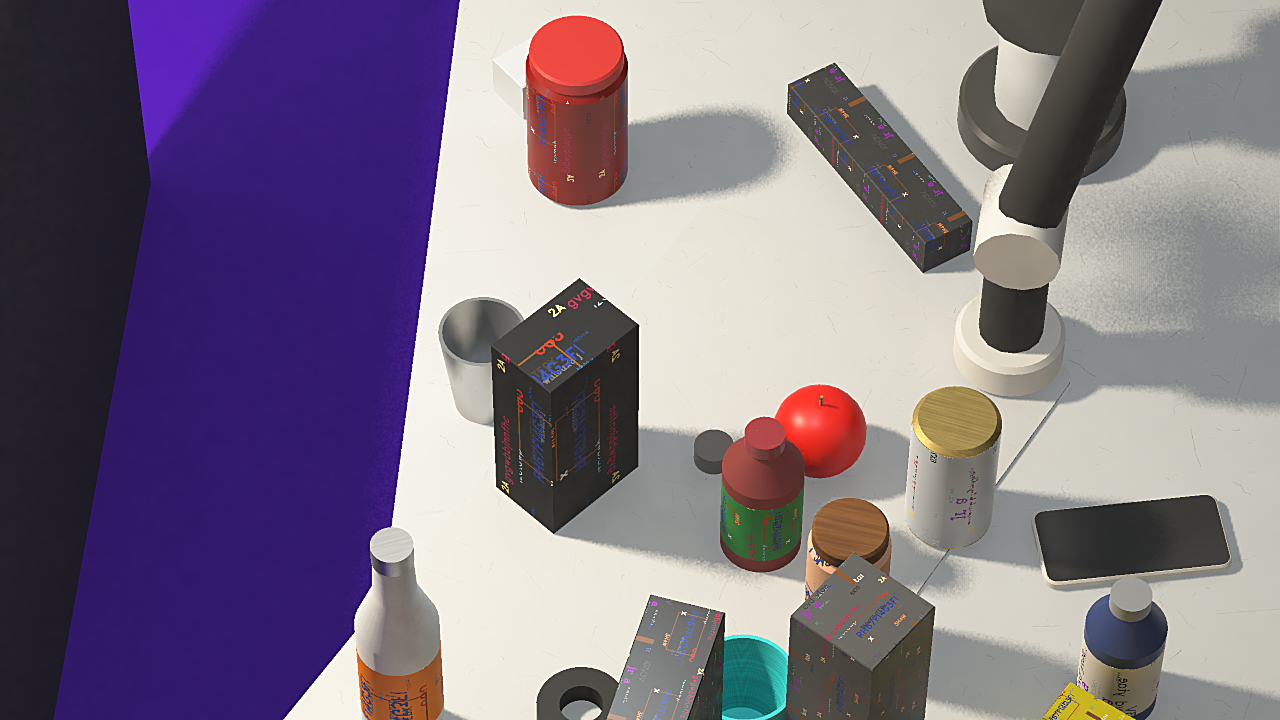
Input: Could you tell me how far apart the spot at pixel (596, 142) and the cap at (711, 450) really are?
A) 0.2 m B) 0.3 m
Output: B) 0.3 m
Input: In this picture, how far from the camera is the cap at (711, 450)?
A) 7.1 m B) 3.4 m
Output: B) 3.4 m
Input: What's the depth to the spot at pixel (776, 446)?
A) 1.3 m B) 0.8 m C) 3.2 m D) 2.0 m
Output: C) 3.2 m
